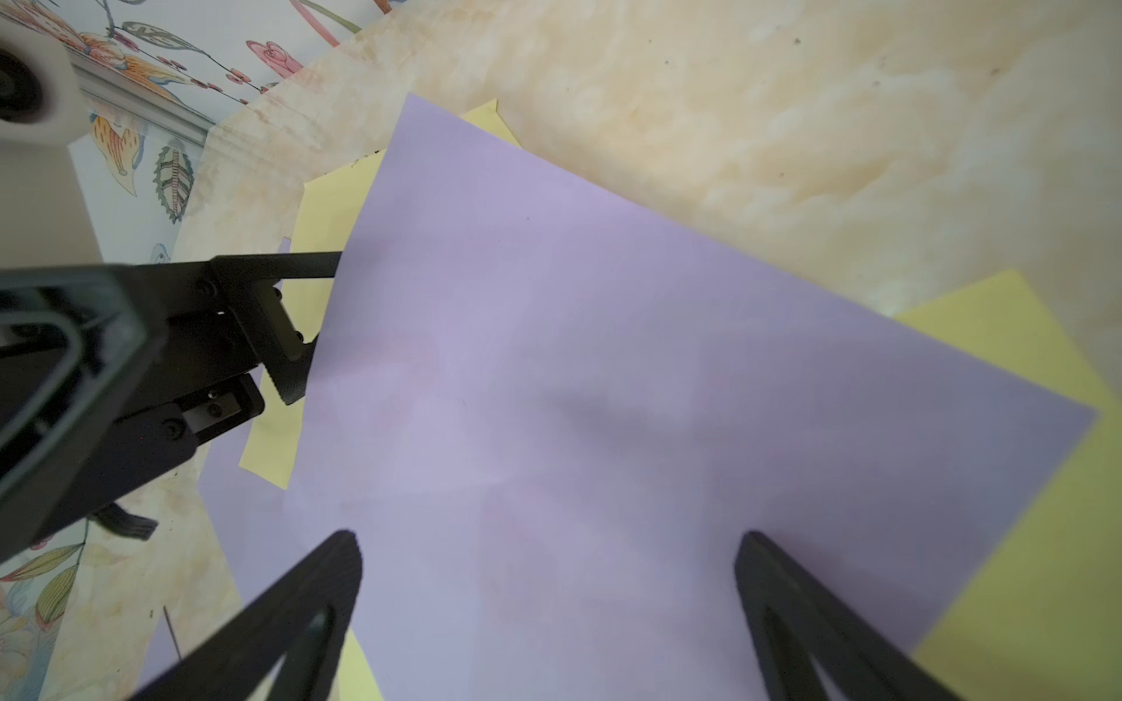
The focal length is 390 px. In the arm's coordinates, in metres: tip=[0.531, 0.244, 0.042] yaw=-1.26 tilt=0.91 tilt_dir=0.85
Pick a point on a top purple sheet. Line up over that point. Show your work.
Top purple sheet: at (589, 395)
Where the gripper would land: (596, 545)
Gap right in the picture ≈ 0.000 m
Gap up in the picture ≈ 0.041 m
Picture right, in the arm's axes = (cos(yaw), sin(yaw)) = (cos(-1.26), sin(-1.26)) = (0.306, -0.952)
Picture up, in the arm's axes = (-sin(yaw), cos(yaw)) = (0.952, 0.306)
Move = gap right · picture right + gap up · picture up = 0.000 · (0.306, -0.952) + 0.041 · (0.952, 0.306) = (0.039, 0.013) m
Goal = tip + move = (0.531, 0.244) + (0.039, 0.013) = (0.570, 0.257) m
Distance to move = √(0.039² + 0.013²) = 0.041 m
Lined up before the move (within 0.02 m)? 0.041 ≥ 0.02, so no
